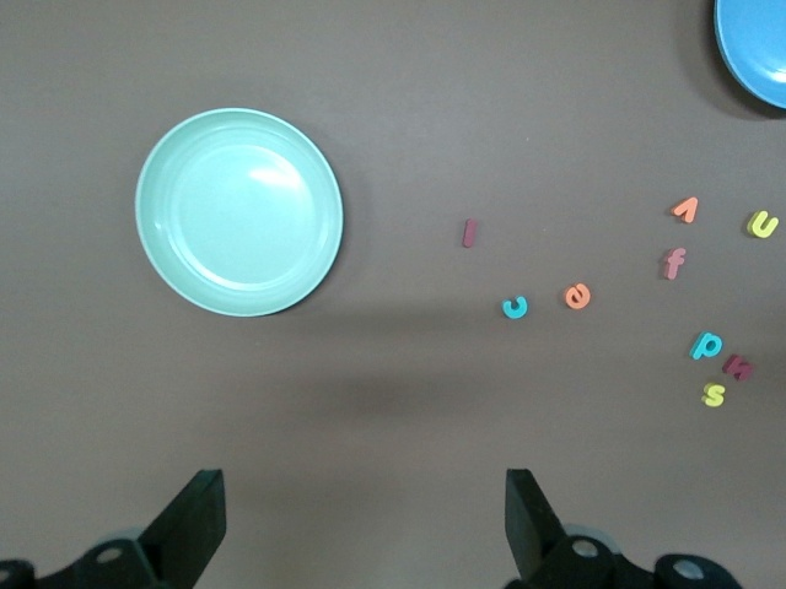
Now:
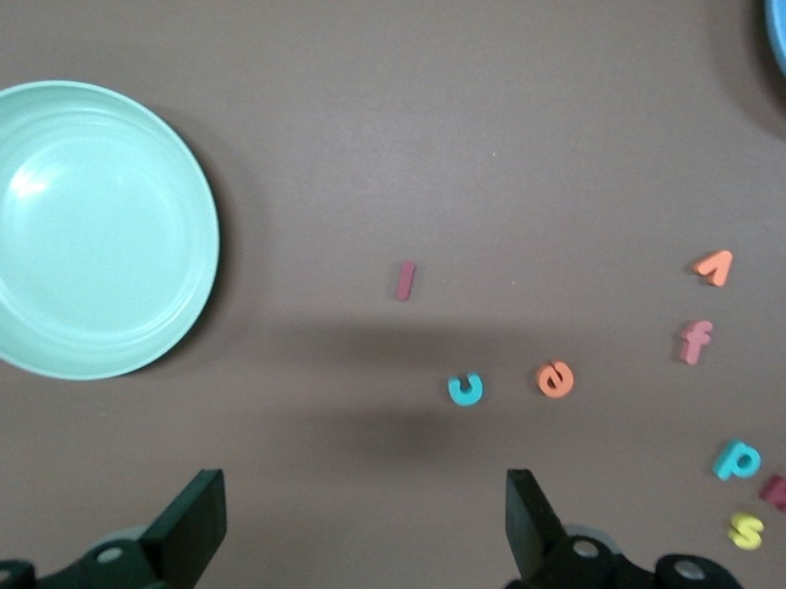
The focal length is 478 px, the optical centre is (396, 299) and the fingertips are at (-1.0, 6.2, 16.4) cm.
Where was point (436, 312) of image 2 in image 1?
[491, 254]
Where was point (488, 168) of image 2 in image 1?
[523, 149]
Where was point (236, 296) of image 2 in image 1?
[350, 252]
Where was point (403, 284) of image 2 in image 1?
[468, 236]
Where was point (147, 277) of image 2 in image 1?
[287, 243]
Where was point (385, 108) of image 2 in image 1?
[448, 110]
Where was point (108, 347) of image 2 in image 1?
[262, 294]
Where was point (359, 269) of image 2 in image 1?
[436, 227]
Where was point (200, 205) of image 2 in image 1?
[326, 189]
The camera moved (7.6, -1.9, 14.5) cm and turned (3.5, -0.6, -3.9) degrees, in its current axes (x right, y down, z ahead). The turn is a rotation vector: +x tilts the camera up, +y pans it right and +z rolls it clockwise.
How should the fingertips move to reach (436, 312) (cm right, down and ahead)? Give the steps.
Same point in image 1: (491, 254)
Lens distortion: small
Without the rotation = (491, 254) rotated by (-3.5, 0.6, 3.9) degrees = (498, 290)
Parallax in x = 498 - 436 = 62 px
Pixels from centre = 498 - 396 = 102 px
Depth = (focal length * move right - pixels from centre * move ahead) / parallax = (478 * 7.6 - 102 * 14.5) / 62 = (3632.8 - 1479) / 62 = 2153.8 / 62 = 34.7 cm
Right of the camera = (x - centre x) * depth / focal length = (436 - 396) * 34.7 / 478 = 2.9 cm
Down from the camera = (y - centre y) * depth / focal length = (312 - 299) * 34.7 / 478 = 0.9 cm
Offset = (right, down, depth) - fingertips = (2.9, 0.9, 34.7) - (-1.0, 6.2, 16.4) = (3.9, -5.3, 18.3) cm
Would the fingertips close on that exact spot? no
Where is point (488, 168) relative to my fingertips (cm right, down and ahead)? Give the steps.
Same point in image 1: (523, 149)
Lens distortion: small
Without the rotation = (523, 149) rotated by (-3.5, 0.6, 3.9) degrees = (535, 189)
Parallax in x = 535 - 488 = 47 px
Pixels from centre = 535 - 396 = 139 px
Depth = (focal length * move right - pixels from centre * move ahead) / parallax = (478 * 7.6 - 139 * 14.5) / 47 = (3632.8 - 2015.5) / 47 = 1617.3 / 47 = 34.4 cm
Right of the camera = (x - centre x) * depth / focal length = (488 - 396) * 34.4 / 478 = 6.6 cm
Down from the camera = (y - centre y) * depth / focal length = (168 - 299) * 34.4 / 478 = -9.4 cm
Offset = (right, down, depth) - fingertips = (6.6, -9.4, 34.4) - (-1.0, 6.2, 16.4) = (7.6, -15.6, 18.0) cm
Would the fingertips close on that exact spot? no
